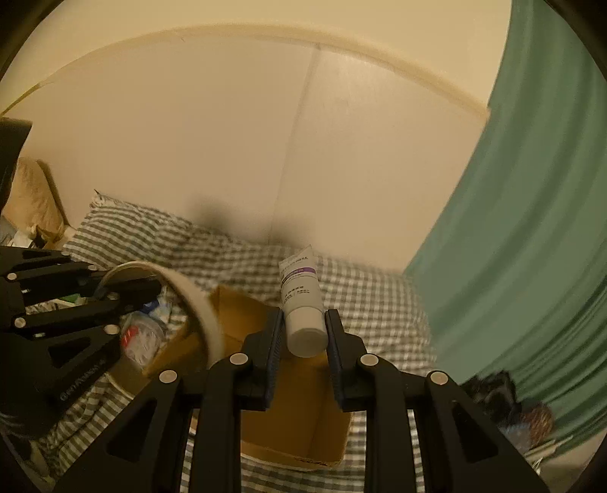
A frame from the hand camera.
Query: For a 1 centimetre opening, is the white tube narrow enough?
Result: no
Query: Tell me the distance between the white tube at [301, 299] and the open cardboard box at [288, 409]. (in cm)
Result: A string stretched from the white tube to the open cardboard box would measure 26 centimetres.
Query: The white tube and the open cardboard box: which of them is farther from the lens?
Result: Of the white tube and the open cardboard box, the more remote from the camera is the open cardboard box.
